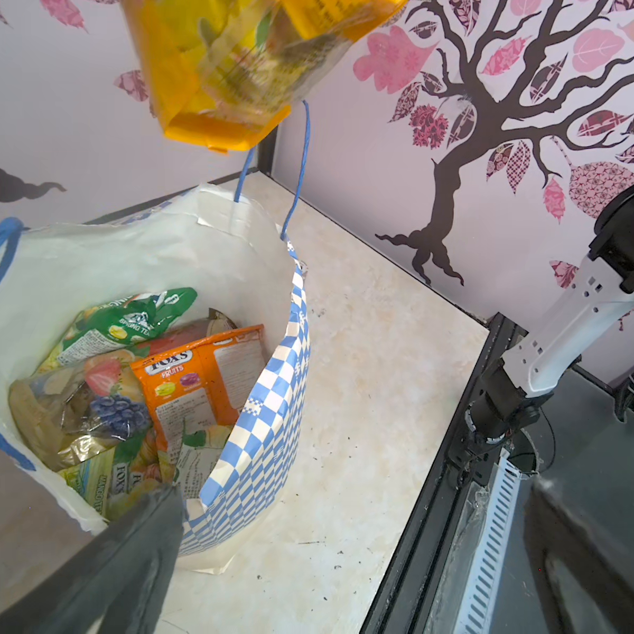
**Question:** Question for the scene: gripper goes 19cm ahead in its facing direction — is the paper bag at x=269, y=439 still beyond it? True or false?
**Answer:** False

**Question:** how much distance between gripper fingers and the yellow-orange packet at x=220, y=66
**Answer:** It measures 17.1cm.

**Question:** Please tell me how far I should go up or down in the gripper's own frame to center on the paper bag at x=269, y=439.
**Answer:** It's 10.3cm down in the gripper's frame.

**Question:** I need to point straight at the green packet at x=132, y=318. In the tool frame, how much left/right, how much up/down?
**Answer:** You'd move 23.1cm to the left and 9.8cm down.

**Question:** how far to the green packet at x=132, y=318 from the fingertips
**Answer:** About 36.9cm.

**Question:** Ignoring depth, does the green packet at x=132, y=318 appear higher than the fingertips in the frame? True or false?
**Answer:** True.

